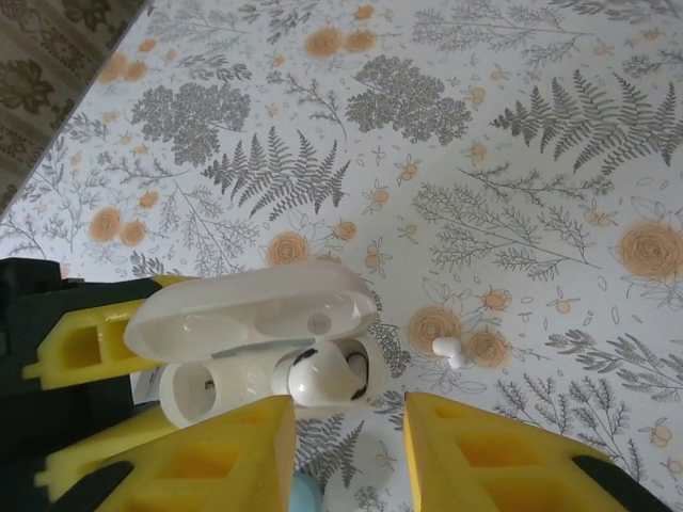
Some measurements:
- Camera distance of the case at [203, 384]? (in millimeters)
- 115 millimeters from the camera.
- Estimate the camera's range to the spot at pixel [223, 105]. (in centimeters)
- Roughly 45.7 centimeters from the viewpoint.
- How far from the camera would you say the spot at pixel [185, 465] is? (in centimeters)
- Estimated at 7.0 centimeters.
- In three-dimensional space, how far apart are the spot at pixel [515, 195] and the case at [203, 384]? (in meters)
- Best guess: 0.307 meters.
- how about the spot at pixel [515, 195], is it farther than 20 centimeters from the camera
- yes
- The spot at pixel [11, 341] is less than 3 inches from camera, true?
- no
